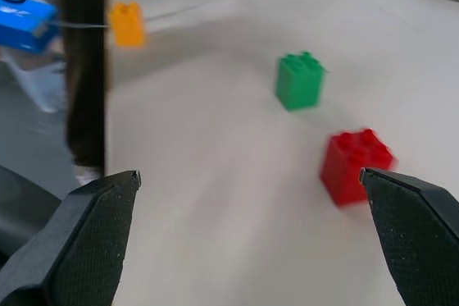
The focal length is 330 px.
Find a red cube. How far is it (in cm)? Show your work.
Pixel: (353, 166)
Edges: (325, 188), (381, 140)
Span in pixels = √((381 − 325)² + (188 − 140)²) = 74 px
Actual span ≈ 4.6 cm
Depth = focal length × actual span / span in pixels = 330 × 4.6 / 74 = 20.5 cm
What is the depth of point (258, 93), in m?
0.307
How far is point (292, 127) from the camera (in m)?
0.271
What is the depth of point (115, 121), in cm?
27.9
